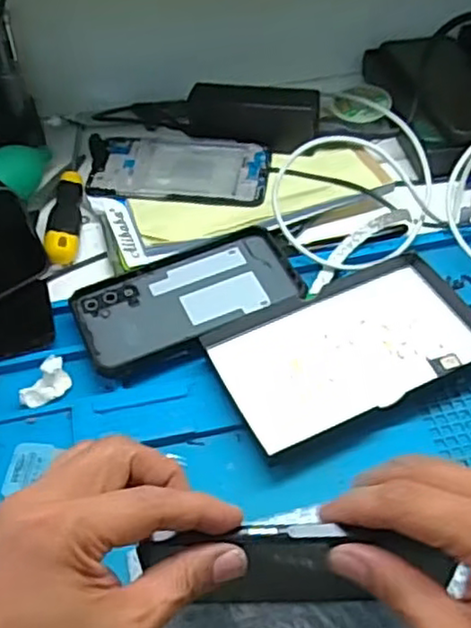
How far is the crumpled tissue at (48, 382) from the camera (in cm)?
47.1
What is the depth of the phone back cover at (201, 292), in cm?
50.5
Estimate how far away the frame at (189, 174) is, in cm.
59.9
